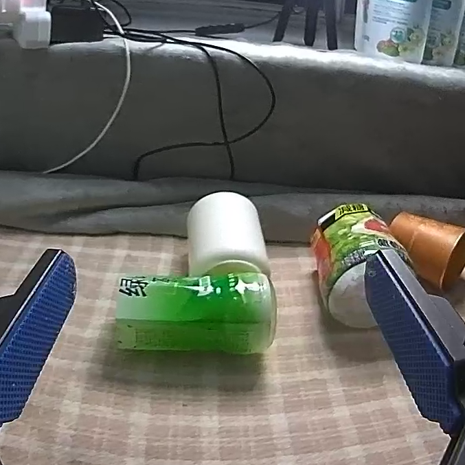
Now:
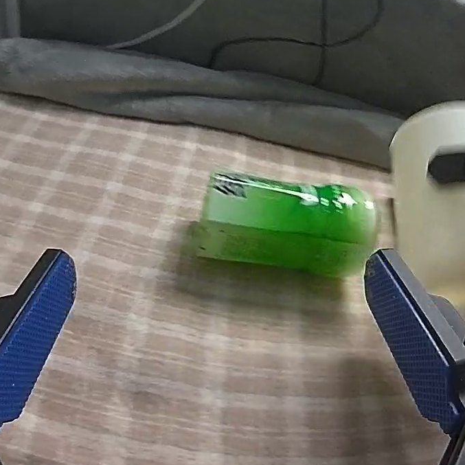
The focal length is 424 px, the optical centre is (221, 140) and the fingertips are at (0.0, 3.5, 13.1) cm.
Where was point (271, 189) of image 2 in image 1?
[170, 285]
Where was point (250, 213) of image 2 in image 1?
[151, 308]
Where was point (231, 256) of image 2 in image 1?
[147, 346]
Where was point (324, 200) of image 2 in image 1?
[219, 289]
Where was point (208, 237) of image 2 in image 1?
[122, 332]
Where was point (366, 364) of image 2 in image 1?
[282, 427]
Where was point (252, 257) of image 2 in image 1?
[166, 345]
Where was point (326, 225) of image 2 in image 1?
[223, 311]
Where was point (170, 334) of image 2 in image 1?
[98, 414]
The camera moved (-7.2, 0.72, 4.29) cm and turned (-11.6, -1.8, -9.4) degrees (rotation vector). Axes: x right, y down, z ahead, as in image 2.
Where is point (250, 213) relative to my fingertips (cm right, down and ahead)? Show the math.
Match in image 1: (151, 308)
Lens distortion: too large to triangulate
Depth by eye ≈ 25.7 cm
Right of the camera = (x − centre x) × depth ÷ focal length = (250 − 221) × 25.7 ÷ 424 = 1.8 cm
Down from the camera = (y − centre y) × depth ÷ focal length = (213 − 140) × 25.7 ÷ 424 = 4.4 cm
Offset = (right, down, depth) − fingertips = (1.8, 4.4, 25.7) − (0.0, 3.5, 13.1) = (1.8, 0.9, 12.6) cm
Between the fingers? no
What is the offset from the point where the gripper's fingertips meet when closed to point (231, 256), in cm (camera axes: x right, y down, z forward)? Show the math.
Match in image 1: (147, 346)
Lens distortion: too large to triangulate
Depth by eye ≈ 26.7 cm
Right of the camera ≈ 0.7 cm
Down from the camera ≈ 7.5 cm
Offset = (right, down, depth) − fingertips = (0.7, 7.5, 26.7) − (0.0, 3.5, 13.1) = (0.7, 4.0, 13.6) cm
Between the fingers? no
